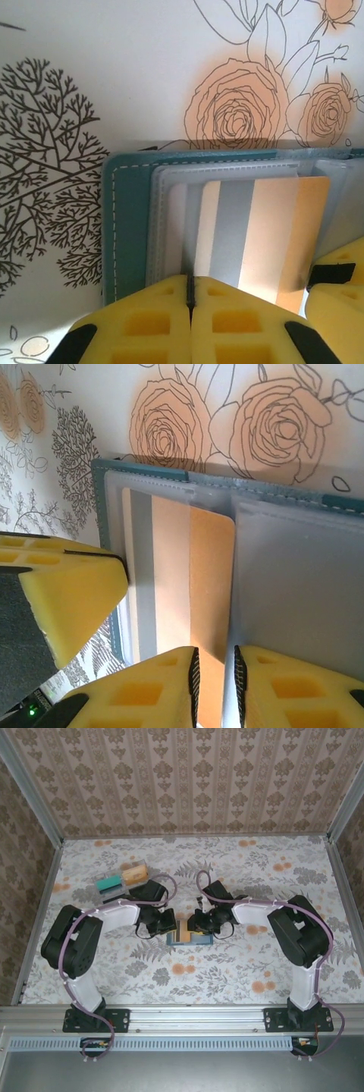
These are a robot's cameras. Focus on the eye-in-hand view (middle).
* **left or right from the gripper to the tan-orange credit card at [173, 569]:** Left.
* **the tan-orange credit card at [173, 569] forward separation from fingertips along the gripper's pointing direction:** 0.8 inches.
